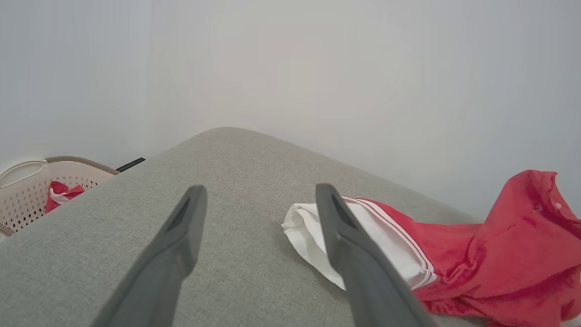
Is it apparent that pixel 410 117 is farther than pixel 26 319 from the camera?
Yes

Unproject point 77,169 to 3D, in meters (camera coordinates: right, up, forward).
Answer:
(-0.531, -0.018, 0.635)

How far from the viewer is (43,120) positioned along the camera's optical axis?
522mm

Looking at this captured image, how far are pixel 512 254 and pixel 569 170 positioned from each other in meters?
0.514

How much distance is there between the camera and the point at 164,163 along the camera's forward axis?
34.4cm

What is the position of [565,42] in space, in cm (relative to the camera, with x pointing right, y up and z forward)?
(49.3, 21.5, 49.6)

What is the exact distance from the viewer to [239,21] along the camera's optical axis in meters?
0.604

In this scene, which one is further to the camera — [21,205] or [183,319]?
[21,205]

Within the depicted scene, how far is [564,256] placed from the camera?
0.243 metres

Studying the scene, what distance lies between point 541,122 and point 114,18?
36.81 inches

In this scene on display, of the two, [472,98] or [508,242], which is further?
[472,98]

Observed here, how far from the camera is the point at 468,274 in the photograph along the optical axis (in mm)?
252

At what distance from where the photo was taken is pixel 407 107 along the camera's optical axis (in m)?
0.606

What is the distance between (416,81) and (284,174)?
38.0 cm

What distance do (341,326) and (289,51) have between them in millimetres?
543

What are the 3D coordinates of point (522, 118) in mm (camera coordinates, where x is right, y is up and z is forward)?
(459, 90, 567)

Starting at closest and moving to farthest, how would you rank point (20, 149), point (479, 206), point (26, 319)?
point (26, 319)
point (20, 149)
point (479, 206)

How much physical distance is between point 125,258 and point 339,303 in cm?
18.1

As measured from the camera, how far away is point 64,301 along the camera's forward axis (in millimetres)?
175

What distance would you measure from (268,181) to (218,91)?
428 mm

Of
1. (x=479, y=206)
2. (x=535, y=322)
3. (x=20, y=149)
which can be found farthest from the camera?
(x=479, y=206)

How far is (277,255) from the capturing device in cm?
26.6

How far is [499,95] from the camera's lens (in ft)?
1.831
